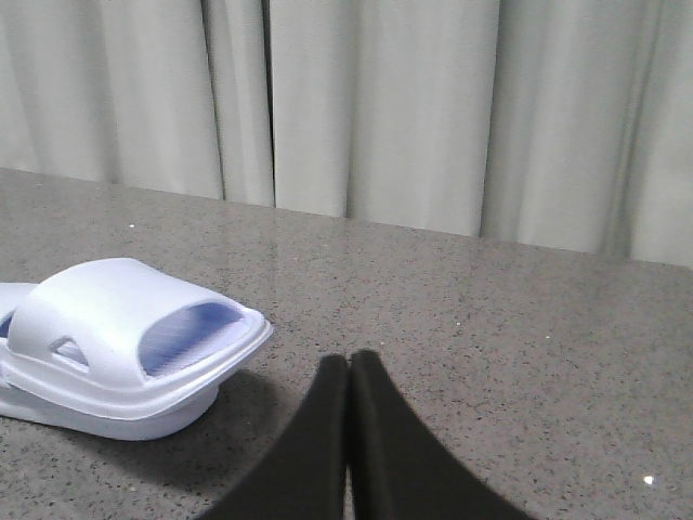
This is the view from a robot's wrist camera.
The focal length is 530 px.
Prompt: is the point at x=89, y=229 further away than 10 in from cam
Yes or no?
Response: yes

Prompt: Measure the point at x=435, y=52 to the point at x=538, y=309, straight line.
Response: 29.4 cm

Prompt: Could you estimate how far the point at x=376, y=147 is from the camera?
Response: 65.5 cm

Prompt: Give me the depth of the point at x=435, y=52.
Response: 57.7 cm

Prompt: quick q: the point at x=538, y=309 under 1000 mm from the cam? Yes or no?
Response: yes

